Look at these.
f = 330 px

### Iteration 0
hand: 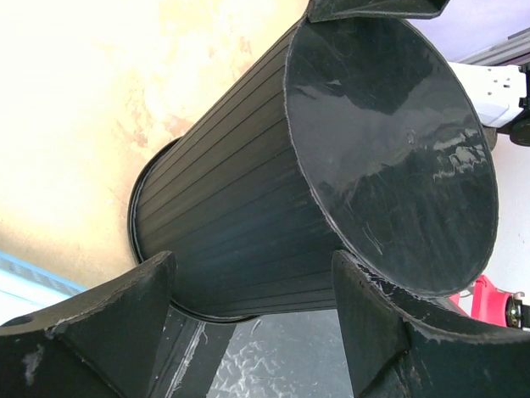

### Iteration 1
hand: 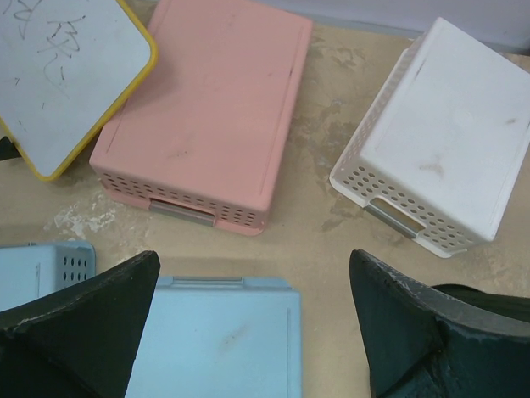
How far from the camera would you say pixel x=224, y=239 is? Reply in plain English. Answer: 41.9 centimeters from the camera.
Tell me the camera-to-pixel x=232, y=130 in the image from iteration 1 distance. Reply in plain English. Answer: The camera is 36.8 centimeters from pixel x=232, y=130 in the image from iteration 1.
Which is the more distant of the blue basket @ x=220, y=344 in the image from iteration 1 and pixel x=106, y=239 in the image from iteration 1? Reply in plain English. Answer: My answer is pixel x=106, y=239 in the image from iteration 1.
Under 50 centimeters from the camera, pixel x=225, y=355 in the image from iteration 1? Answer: yep
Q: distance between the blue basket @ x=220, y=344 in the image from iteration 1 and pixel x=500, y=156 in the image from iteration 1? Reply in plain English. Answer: Straight line: 40.7 centimeters.
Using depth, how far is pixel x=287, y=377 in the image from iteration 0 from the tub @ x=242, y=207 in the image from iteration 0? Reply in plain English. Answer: The distance is about 39.2 centimeters.
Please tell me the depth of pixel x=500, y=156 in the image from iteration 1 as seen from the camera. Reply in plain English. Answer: Roughly 41.3 centimeters from the viewpoint.
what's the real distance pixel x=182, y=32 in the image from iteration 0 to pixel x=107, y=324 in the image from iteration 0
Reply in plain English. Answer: roughly 43.5 centimeters
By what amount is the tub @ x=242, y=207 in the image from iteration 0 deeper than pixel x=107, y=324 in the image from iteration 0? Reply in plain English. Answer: 10.1 centimeters.
